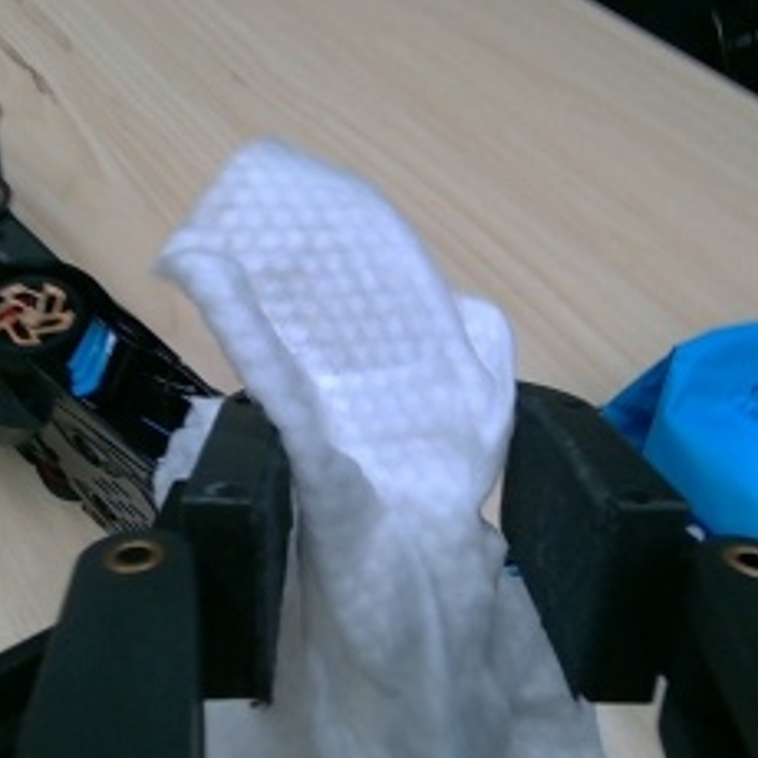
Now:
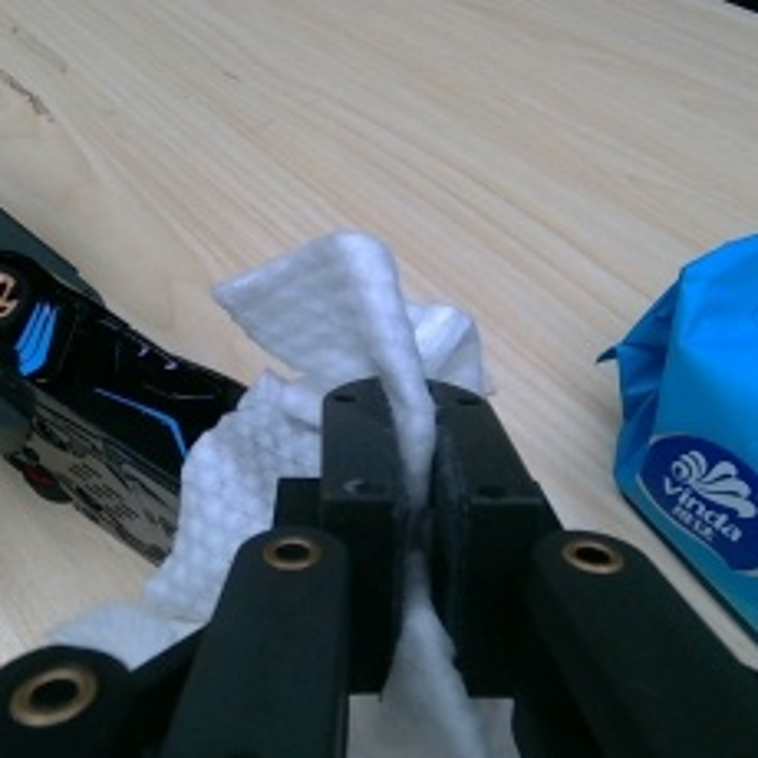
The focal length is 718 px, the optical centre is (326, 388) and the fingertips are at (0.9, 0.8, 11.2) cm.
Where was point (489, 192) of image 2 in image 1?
[482, 232]
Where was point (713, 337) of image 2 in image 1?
[695, 413]
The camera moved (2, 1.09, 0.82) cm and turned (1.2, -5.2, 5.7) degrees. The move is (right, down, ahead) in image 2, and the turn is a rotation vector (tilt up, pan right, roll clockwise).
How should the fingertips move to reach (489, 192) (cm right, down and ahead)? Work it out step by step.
Match in image 1: (482, 232)
Lens distortion: small
Corrected for the turn = (482, 232) rotated by (-1.2, 5.2, -5.7) degrees = (535, 226)
Disparity in x = 535 - 489 = 46 px
Pixels from centre = 535 - 326 = 209 px
Depth = (focal length * move right - pixels from centre * move ahead) / disparity = (718 * 2 - 209 * 0.82) / 46 = (1436 - 171.38) / 46 = 1264.62 / 46 = 27.5 cm
Right of the camera = (x - centre x) * depth / focal length = (489 - 326) * 27.5 / 718 = 6.2 cm
Down from the camera = (y - centre y) * depth / focal length = (192 - 388) * 27.5 / 718 = -7.5 cm
Offset = (right, down, depth) - fingertips = (6.2, -7.5, 27.5) - (0.9, 0.8, 11.2) = (5.3, -8.3, 16.3) cm
Between the fingers? no
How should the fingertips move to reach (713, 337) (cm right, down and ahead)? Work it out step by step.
Match in image 1: (695, 413)
Lens distortion: small
Corrected for the turn = (695, 413) rotated by (-1.2, 5.2, -5.7) degrees = (783, 388)
Disparity in x = 783 - 713 = 70 px
Pixels from centre = 783 - 326 = 457 px
Depth = (focal length * move right - pixels from centre * move ahead) / disparity = (718 * 2 - 457 * 0.82) / 70 = (1436 - 374.74) / 70 = 1061.26 / 70 = 15.2 cm
Right of the camera = (x - centre x) * depth / focal length = (713 - 326) * 15.2 / 718 = 8.2 cm
Down from the camera = (y - centre y) * depth / focal length = (337 - 388) * 15.2 / 718 = -1.1 cm
Offset = (right, down, depth) - fingertips = (8.2, -1.1, 15.2) - (0.9, 0.8, 11.2) = (7.3, -1.9, 4.0) cm
Between the fingers? no
